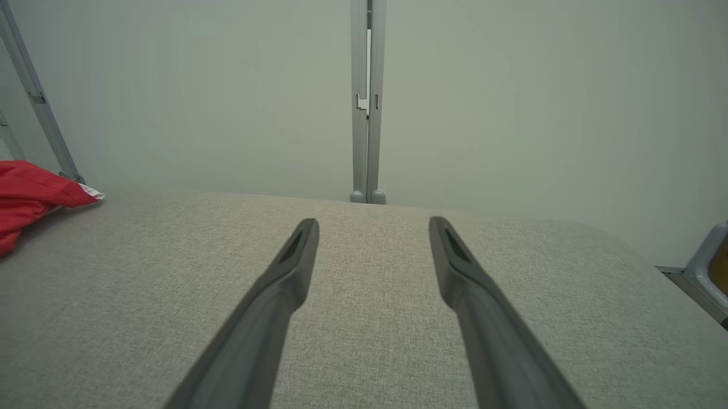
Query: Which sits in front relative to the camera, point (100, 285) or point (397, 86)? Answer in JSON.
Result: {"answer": "point (100, 285)"}
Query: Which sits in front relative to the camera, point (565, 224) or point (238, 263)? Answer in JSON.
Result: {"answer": "point (238, 263)"}
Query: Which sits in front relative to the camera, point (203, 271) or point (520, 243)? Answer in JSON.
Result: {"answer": "point (203, 271)"}
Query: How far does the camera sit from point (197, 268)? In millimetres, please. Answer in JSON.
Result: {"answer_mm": 295}
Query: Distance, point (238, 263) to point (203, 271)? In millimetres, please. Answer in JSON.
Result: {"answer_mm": 34}
